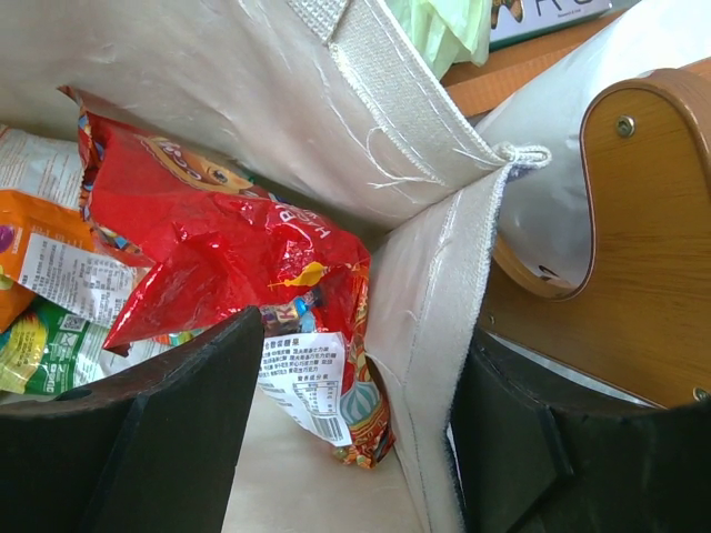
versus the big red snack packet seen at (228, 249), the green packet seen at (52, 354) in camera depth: farther
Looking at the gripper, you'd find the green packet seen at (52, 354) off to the left in this shot.
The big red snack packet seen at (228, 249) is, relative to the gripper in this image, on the left.
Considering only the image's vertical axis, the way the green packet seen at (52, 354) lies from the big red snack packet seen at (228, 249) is down.
